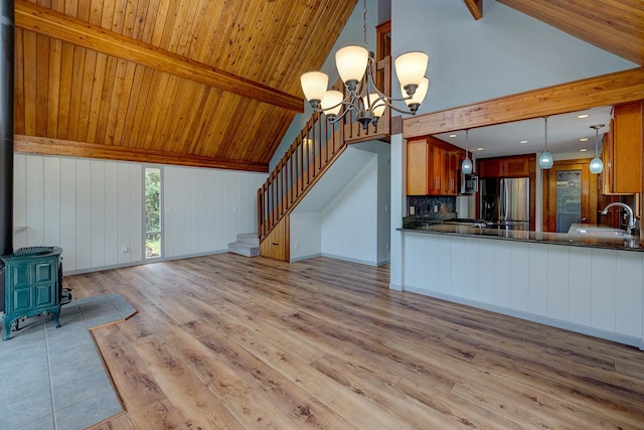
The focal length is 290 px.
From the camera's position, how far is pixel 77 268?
5.37 metres

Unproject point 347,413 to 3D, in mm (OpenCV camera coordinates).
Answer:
(166, 1284, 1853)

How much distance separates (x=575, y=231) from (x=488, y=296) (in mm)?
2170

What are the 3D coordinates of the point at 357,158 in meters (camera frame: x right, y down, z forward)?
(0.69, -1.09, 5.54)

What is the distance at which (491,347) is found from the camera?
265 centimetres

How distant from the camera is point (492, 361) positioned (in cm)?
243

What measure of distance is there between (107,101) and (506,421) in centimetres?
662

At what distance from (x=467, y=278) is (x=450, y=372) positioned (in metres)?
1.72

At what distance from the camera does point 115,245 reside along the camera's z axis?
5.79 meters

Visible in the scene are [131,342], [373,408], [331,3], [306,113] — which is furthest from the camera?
[306,113]

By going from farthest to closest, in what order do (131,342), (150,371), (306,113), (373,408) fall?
(306,113)
(131,342)
(150,371)
(373,408)

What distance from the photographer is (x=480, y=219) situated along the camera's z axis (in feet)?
22.5

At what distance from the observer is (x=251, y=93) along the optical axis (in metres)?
6.09

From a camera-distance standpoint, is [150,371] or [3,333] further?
[3,333]

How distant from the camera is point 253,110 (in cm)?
657

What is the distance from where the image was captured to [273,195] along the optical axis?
6738 millimetres

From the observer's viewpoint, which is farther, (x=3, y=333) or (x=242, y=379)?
(x=3, y=333)

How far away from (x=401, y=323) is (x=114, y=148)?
6.13 m

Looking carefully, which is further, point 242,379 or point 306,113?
point 306,113

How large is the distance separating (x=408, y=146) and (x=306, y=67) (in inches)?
148

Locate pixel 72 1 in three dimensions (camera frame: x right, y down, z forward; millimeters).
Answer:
(-3293, -2821, 3783)

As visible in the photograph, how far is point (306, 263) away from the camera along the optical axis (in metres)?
6.15

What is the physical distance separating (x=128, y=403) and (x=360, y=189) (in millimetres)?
5039
